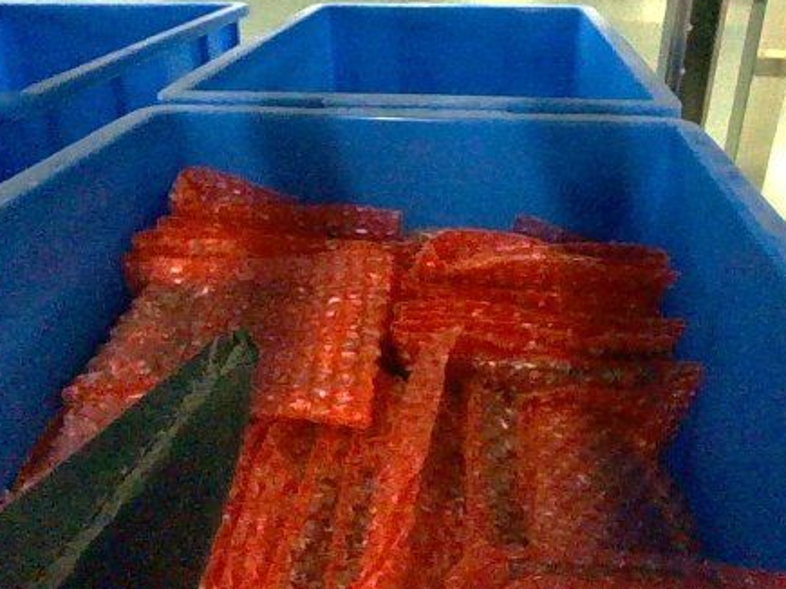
Horizontally speaking, is the large blue bin near 6,289 right of the tool tip? Write 1 for yes and 0 for no.
0
Along the approach axis only, how far from the fingertips to the large blue bin near 6,289, in cm?
16.7
